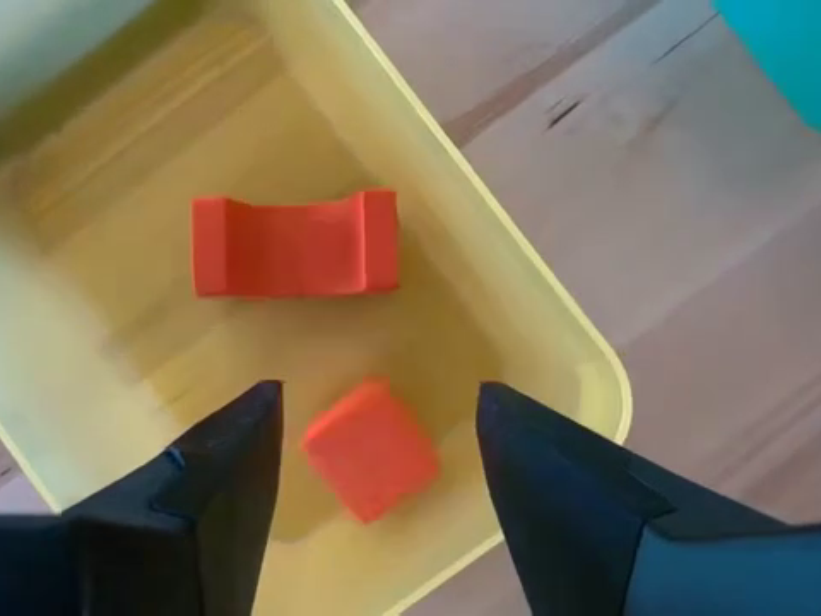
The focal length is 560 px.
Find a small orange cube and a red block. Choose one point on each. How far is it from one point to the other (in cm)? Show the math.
Small orange cube: pixel (366, 445), depth ≈ 16.9 cm
Red block: pixel (272, 250), depth ≈ 16.8 cm
Offset in the image plane ≈ 6.6 cm
Depth offset = 16.9 - 16.8 = 0.1 cm
Distance = √(offset in the image plane² + depth offset²) = √(6.6² + 0.1²) = 6.6 cm
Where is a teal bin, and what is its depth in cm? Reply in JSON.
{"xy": [811, 40], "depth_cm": 16.4}
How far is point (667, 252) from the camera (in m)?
0.188
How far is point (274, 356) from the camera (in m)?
0.194
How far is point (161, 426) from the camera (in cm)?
19.5
